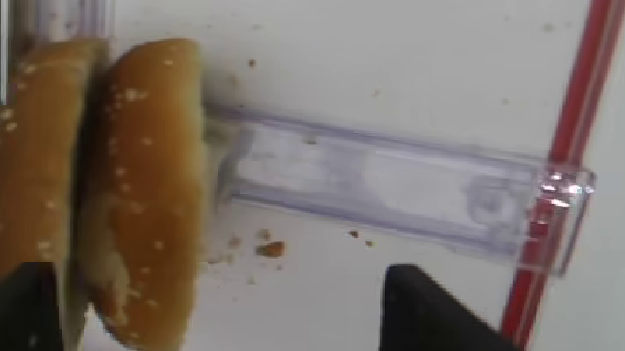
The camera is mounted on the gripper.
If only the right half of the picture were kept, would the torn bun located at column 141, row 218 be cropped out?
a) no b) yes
b
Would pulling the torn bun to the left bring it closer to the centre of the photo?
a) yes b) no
b
